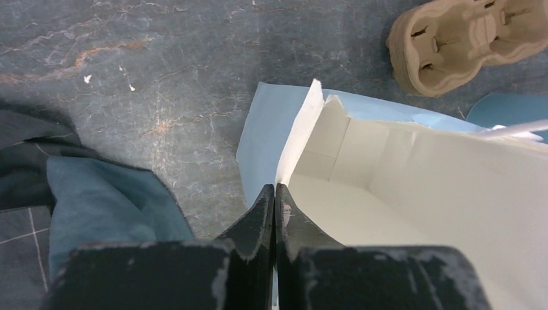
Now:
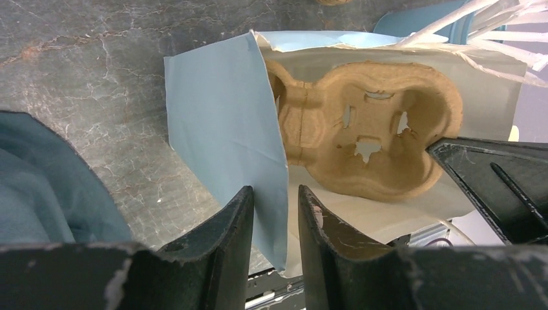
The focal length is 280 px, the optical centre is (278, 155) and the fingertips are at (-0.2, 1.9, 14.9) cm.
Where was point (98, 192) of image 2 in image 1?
[187, 236]
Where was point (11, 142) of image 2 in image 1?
[138, 194]
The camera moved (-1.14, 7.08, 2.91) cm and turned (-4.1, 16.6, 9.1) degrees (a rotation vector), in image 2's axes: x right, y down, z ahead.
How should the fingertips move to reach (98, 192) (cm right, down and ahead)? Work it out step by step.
Match in image 1: (187, 236)
Lens distortion: small
With the camera's turn undone = (187, 236) rotated by (4.1, -16.6, -9.1) degrees = (104, 246)
Shift in y = 246 − 192 = 54 px
Pixels from centre = 246 − 155 = 91 px
Depth = (focal length × move down − pixels from centre × move ahead) / shift = (280 × 7.08 − 91 × 2.91) / 54 = (1982.4 − 264.81) / 54 = 1717.59 / 54 = 31.8 cm
Right of the camera ≈ -20.6 cm
Down from the camera ≈ 4.2 cm
Offset = (right, down, depth) − fingertips = (-20.6, 4.2, 31.8) − (-0.2, 1.9, 14.9) = (-20.4, 2.3, 16.9) cm
Between the fingers? no
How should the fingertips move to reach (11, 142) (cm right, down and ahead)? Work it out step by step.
Match in image 1: (138, 194)
Lens distortion: small
With the camera's turn undone = (138, 194) rotated by (4.1, -16.6, -9.1) degrees = (27, 213)
Shift in y = 213 − 142 = 71 px
Pixels from centre = 213 − 155 = 58 px
Depth = (focal length × move down − pixels from centre × move ahead) / shift = (280 × 7.08 − 58 × 2.91) / 71 = (1982.4 − 168.78) / 71 = 1813.62 / 71 = 25.5 cm
Right of the camera ≈ -24.6 cm
Down from the camera ≈ -1.3 cm
Offset = (right, down, depth) − fingertips = (-24.6, -1.3, 25.5) − (-0.2, 1.9, 14.9) = (-24.4, -3.2, 10.6) cm
Between the fingers? no
